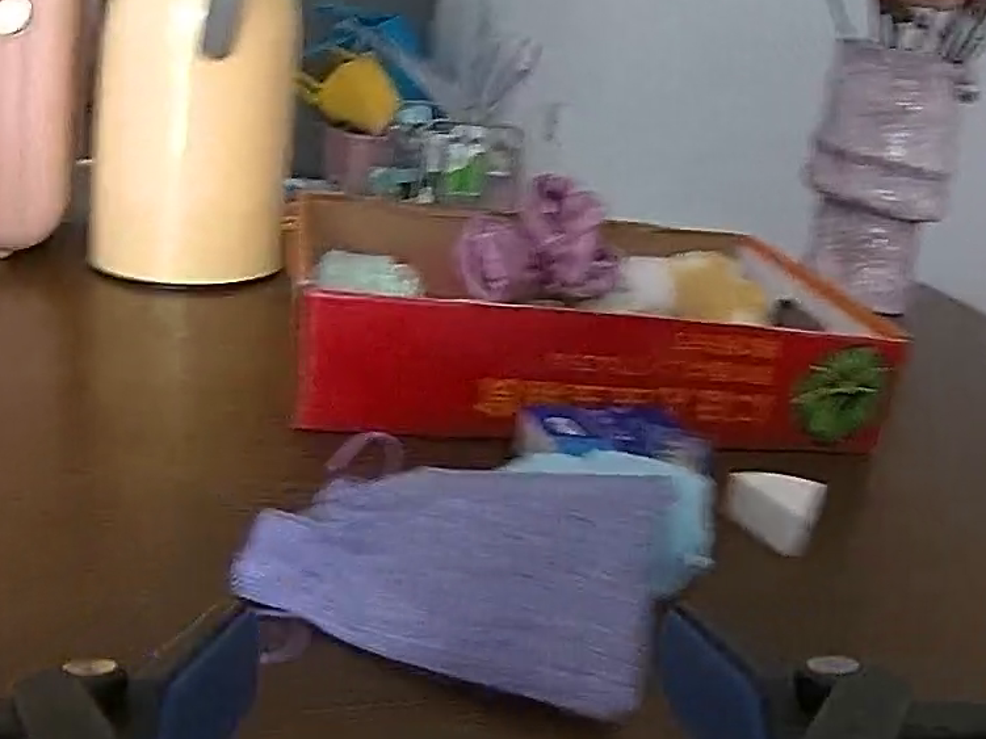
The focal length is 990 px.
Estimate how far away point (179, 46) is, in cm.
57.9
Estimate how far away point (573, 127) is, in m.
2.066
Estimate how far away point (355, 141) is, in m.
2.807
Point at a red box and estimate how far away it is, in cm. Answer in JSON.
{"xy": [444, 361], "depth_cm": 45.8}
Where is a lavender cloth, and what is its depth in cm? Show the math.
Position in the image: (495, 580)
Endpoints: (244, 545), (650, 602)
Size in pixels = sqrt((650 - 244)**2 + (602 - 545)**2) = 410 px
Actual size ~ 13.9 cm
Depth = focal length * actual size / size in pixels = 990 * 13.9 / 410 = 33.6 cm
